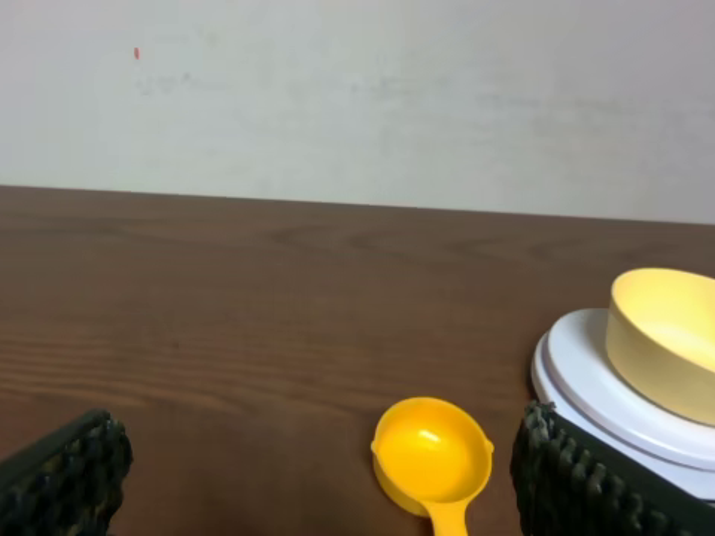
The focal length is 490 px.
Which is the closer of the two, the spot at (313, 393) or the spot at (334, 192)? the spot at (313, 393)
Is the spot at (250, 270) set back farther from the camera than the spot at (681, 413)? yes
What distance separates the spot at (377, 492) from the camera (m)? 0.27 m
How far into the scene is the spot at (178, 319), counting from the camera (m)? 0.38 m
Range to the spot at (297, 387) (m)? 0.33 m
